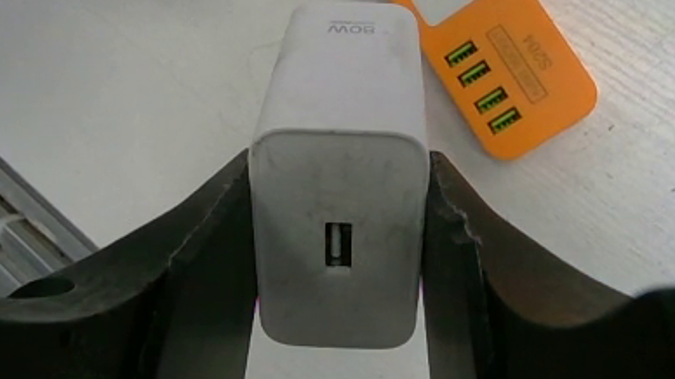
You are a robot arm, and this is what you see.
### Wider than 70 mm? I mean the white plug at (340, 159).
No.

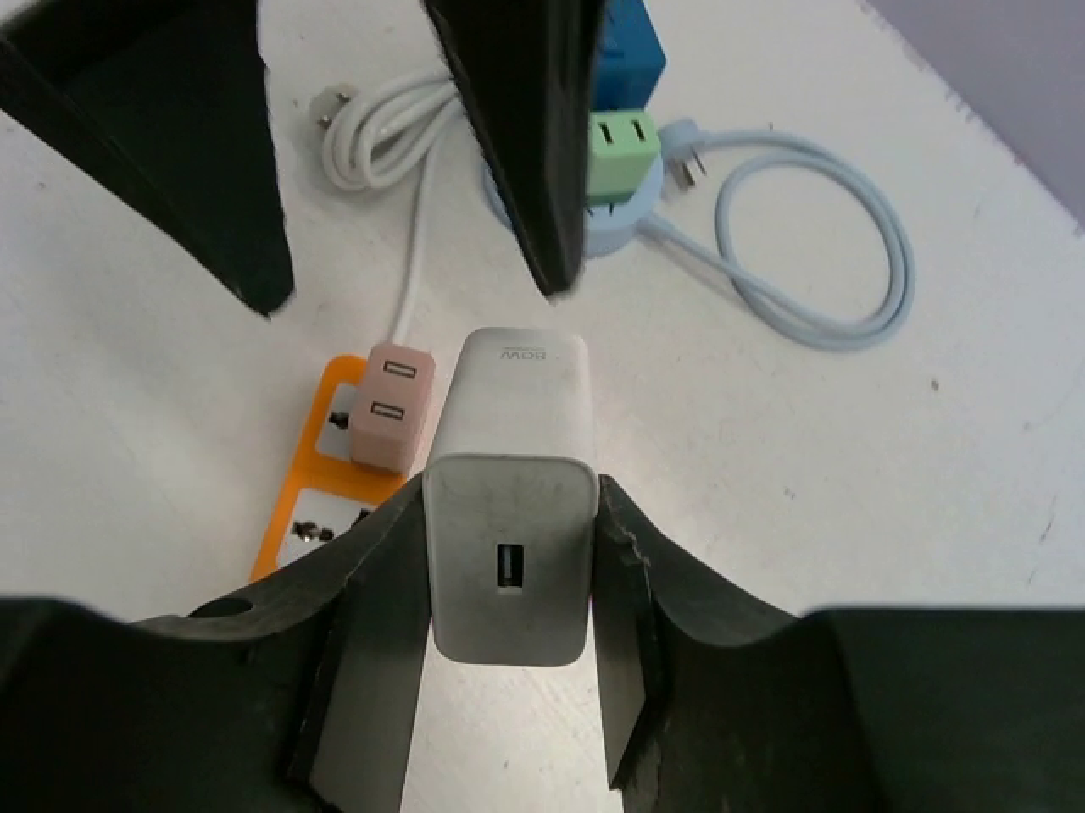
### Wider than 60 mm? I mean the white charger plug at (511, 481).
No.

